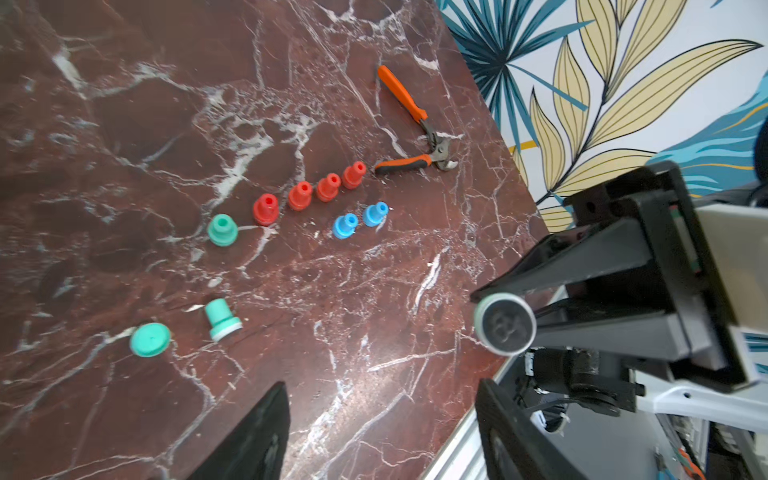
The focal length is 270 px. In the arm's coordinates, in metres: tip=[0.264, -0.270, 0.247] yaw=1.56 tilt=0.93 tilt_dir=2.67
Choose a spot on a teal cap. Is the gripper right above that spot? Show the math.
Teal cap: at (150, 339)
Going straight down, the gripper lands at: (270, 354)
Gap right in the image ≈ -0.103 m
Gap up in the image ≈ 0.015 m
Image right, in the arm's axes = (cos(yaw), sin(yaw)) = (cos(1.56), sin(1.56)) = (0.011, 1.000)
Image up, in the arm's axes = (-sin(yaw), cos(yaw)) = (-1.000, 0.011)
Move = gap right × image right + gap up × image up = -0.103 × (0.011, 1.000) + 0.015 × (-1.000, 0.011) = (-0.016, -0.103) m
Goal = tip + move = (0.264, -0.270) + (-0.016, -0.103) = (0.248, -0.373) m
Distance to move = √((-0.016)² + (-0.103)²) = 0.104 m
Lined up (within 0.02 m)? 0.104 ≥ 0.02, so no
